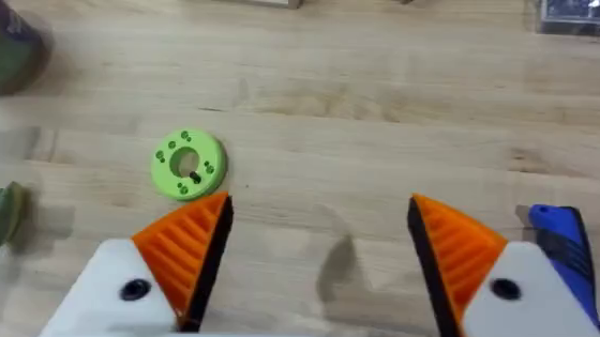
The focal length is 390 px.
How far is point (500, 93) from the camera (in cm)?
43.5
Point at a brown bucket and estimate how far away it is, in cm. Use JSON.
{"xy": [3, 44], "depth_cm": 49.7}
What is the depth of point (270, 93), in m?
0.484
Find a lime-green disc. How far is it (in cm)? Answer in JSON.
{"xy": [184, 187], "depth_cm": 45.6}
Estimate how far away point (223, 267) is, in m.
0.442
